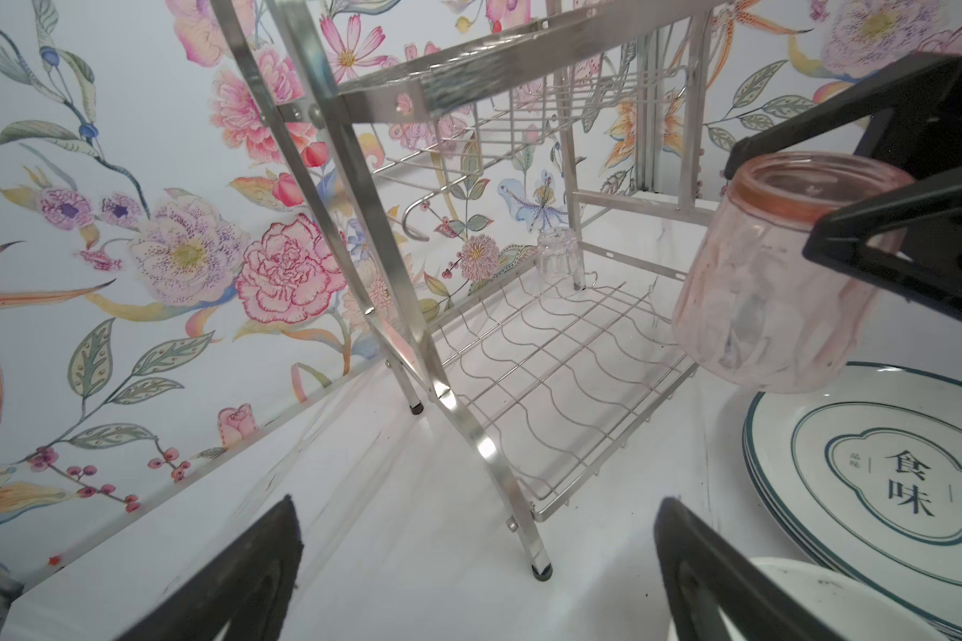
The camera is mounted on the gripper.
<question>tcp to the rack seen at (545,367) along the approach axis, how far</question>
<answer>32.9 cm or so.</answer>
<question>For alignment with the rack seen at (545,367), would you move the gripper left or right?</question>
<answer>Right, that's it.</answer>
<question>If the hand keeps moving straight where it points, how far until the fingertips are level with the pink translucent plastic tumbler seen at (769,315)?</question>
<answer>Approximately 7.3 cm.</answer>
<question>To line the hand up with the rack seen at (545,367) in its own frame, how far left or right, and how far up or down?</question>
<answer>The gripper should go 9.3 cm to the right and 18.0 cm down.</answer>
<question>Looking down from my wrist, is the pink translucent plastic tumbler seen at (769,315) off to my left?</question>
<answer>no</answer>
